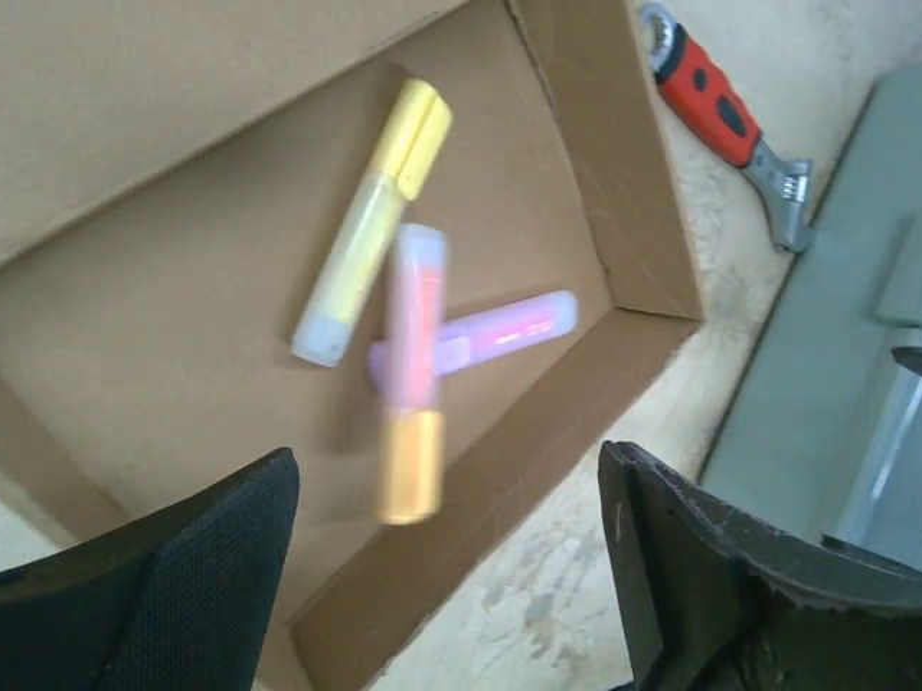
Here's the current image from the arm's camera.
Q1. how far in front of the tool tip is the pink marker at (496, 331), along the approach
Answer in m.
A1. around 0.119 m

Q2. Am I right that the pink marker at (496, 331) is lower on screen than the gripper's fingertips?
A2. no

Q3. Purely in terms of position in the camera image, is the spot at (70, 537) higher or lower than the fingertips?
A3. lower

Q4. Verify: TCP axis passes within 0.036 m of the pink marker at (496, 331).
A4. no

